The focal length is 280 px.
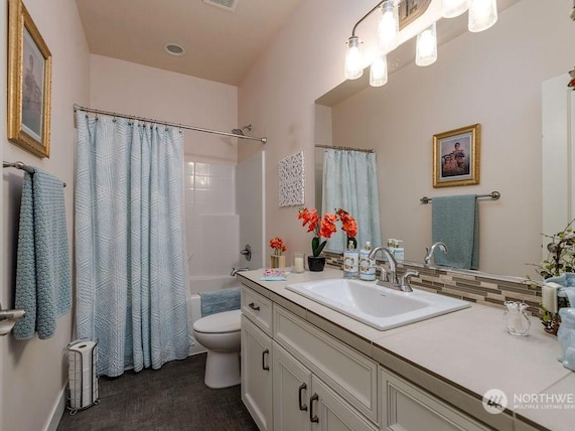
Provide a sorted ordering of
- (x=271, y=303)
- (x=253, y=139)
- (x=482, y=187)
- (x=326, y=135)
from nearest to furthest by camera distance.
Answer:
(x=482, y=187)
(x=271, y=303)
(x=326, y=135)
(x=253, y=139)

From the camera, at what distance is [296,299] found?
1.07m

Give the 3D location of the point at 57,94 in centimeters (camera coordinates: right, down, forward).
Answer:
(-132, -70, 158)

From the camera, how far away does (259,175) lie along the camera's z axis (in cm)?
265

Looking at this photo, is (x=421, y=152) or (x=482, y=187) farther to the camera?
(x=421, y=152)

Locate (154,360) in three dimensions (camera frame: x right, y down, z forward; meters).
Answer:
(-1.01, 1.10, 2.11)

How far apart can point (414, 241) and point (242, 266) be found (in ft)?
7.17

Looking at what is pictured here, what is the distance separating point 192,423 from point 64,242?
47.2 inches

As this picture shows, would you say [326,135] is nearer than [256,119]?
Yes

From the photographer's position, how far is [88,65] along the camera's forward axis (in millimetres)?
2513

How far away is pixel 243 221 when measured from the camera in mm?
3105

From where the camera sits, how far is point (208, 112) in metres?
3.16

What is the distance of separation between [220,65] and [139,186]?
1.55m

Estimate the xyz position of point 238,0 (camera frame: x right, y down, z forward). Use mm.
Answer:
(-350, -1527, 1974)

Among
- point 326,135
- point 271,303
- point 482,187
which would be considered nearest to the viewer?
point 482,187

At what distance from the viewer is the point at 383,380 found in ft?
2.25

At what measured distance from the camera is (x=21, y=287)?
986 mm

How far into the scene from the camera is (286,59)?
2.21 meters

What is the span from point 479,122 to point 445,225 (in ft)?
1.32

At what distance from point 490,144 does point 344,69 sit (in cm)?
89

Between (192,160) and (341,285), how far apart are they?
2.36m

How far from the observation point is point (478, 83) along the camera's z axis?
1.04 metres

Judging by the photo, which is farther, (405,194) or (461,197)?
(405,194)
